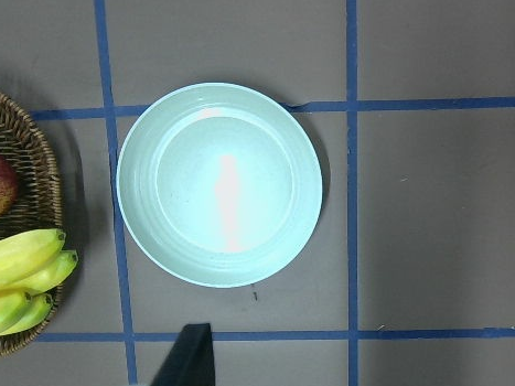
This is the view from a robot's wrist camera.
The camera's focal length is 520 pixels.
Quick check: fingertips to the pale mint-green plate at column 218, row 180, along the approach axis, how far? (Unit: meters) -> Approximately 0.353 m.
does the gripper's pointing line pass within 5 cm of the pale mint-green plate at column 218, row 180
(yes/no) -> No.
